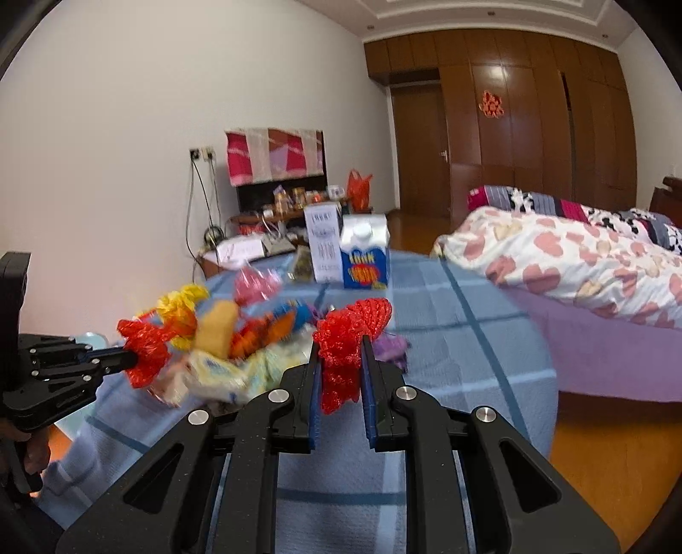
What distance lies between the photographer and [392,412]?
0.233 ft

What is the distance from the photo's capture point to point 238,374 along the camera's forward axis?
0.172m

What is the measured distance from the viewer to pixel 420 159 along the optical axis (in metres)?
3.511

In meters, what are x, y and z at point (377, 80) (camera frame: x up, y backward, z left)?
(2.928, -3.029, -0.579)

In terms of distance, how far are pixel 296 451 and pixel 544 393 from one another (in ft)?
0.750

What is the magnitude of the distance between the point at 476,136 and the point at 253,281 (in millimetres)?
3303

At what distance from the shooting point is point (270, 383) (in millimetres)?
193

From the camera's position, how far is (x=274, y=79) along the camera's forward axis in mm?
1663

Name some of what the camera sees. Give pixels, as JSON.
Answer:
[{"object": "red foam net", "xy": [348, 341]}, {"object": "pink net", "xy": [256, 281]}, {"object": "heart-print quilt", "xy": [576, 264]}]

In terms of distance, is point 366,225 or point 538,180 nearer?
point 366,225

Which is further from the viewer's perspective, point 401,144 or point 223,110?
point 401,144

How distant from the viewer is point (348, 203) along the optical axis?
6.684 ft

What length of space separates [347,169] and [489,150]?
1741mm

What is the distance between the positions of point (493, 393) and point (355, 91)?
3.451 meters

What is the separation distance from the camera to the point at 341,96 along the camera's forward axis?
244.5 centimetres

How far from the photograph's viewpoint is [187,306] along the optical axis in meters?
0.245

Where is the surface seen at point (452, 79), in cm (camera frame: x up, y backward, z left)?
(246.3, -229.6, -140.2)

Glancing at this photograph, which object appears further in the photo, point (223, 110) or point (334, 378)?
point (223, 110)
